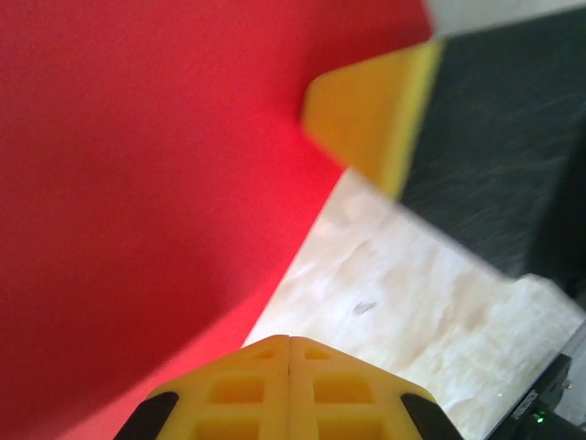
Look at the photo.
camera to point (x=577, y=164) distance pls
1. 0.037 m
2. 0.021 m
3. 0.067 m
3. 0.067 m
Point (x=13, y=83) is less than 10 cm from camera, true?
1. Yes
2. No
1. Yes
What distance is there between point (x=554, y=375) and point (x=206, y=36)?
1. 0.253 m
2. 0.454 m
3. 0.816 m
2. 0.454 m
